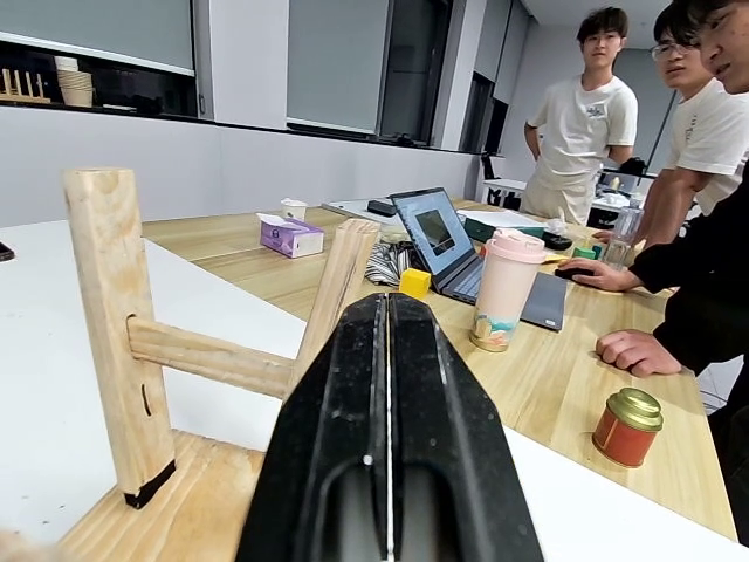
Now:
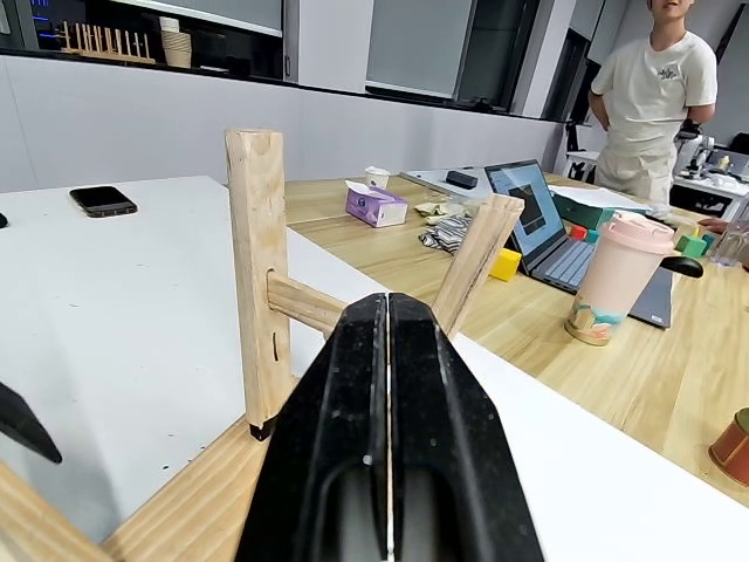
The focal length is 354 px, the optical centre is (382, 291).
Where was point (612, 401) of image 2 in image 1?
[507, 402]
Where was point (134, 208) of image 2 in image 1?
[10, 255]
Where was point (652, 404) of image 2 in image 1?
[543, 401]
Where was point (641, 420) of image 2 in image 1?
[533, 417]
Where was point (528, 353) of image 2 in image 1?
hidden
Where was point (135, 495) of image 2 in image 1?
out of view
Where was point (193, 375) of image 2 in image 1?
[57, 431]
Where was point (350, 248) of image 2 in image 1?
[262, 280]
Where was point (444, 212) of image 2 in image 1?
hidden
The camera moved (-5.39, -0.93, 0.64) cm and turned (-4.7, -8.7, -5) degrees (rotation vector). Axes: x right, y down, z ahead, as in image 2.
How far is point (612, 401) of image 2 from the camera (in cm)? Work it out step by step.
Same point in image 1: (507, 402)
Lens distortion: small
Without the rotation = (507, 402) rotated by (4.7, 8.7, 5) degrees = (558, 390)
Parallax in x = 558 - 612 = -54 px
Pixels from centre = 558 - 382 = 176 px
Depth = (focal length × move right - pixels from centre × move ahead) / parallax = (354 × (-5.39) - 176 × 0.64) / (-54) = (-1908.06 - 112.64) / (-54) = -2020.7 / (-54) = 37.4 cm
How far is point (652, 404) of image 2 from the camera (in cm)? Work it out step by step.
Same point in image 1: (543, 401)
Lens distortion: small
Without the rotation = (543, 401) rotated by (4.7, 8.7, 5) degrees = (598, 394)
Parallax in x = 598 - 652 = -54 px
Pixels from centre = 598 - 382 = 216 px
Depth = (focal length × move right - pixels from centre × move ahead) / parallax = (354 × (-5.39) - 216 × 0.64) / (-54) = (-1908.06 - 138.24) / (-54) = -2046.3 / (-54) = 37.9 cm
